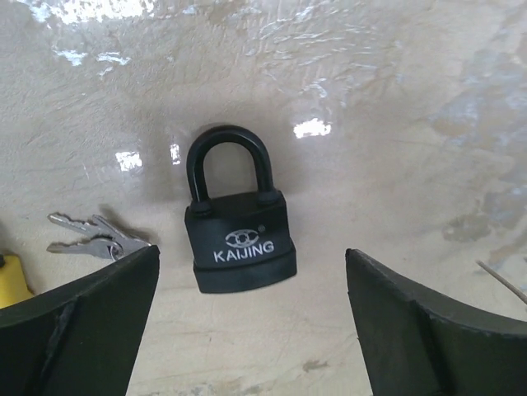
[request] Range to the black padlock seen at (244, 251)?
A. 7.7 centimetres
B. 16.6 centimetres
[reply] B
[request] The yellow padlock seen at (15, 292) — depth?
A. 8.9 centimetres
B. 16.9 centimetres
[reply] B
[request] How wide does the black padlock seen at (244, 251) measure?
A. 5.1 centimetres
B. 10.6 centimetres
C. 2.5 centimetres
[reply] A
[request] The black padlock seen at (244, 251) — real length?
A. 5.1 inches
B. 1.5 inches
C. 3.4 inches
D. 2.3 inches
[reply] C
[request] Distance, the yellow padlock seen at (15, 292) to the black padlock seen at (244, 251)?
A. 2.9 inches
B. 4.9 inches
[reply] B
